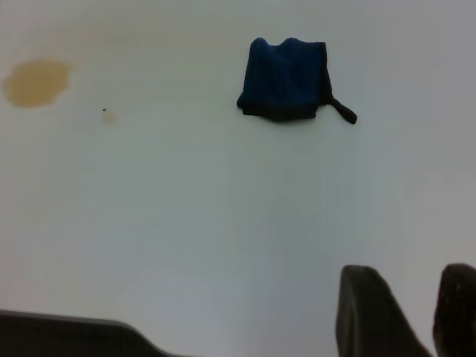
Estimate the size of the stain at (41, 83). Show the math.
Physical size ≈ 7.9 cm
Endpoints: (3, 83), (67, 83)
Apparent size = 67 − 3 = 64 px
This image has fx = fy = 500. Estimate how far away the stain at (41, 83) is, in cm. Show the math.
Distance from the camera = focal length × physical size / apparent size = 500 × 7.9 / 64 = 61.7 cm
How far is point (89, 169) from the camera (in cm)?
55.2
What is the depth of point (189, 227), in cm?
51.0
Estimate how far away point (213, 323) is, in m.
0.456
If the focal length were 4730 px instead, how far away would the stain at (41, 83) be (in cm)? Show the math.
Distance from the camera = focal length × physical size / apparent size = 4730 × 7.9 / 64 = 583.9 cm
